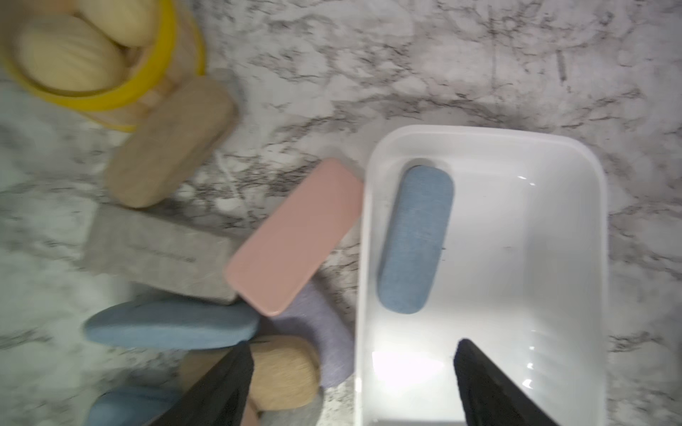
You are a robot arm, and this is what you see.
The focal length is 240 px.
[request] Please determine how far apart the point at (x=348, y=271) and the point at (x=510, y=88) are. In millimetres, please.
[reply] approx. 296 mm
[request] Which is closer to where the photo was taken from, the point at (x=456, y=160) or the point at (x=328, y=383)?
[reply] the point at (x=328, y=383)
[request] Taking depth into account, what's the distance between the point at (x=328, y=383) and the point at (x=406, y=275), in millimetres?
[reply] approx. 132 mm
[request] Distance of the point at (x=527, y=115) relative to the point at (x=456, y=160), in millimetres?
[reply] approx. 115 mm
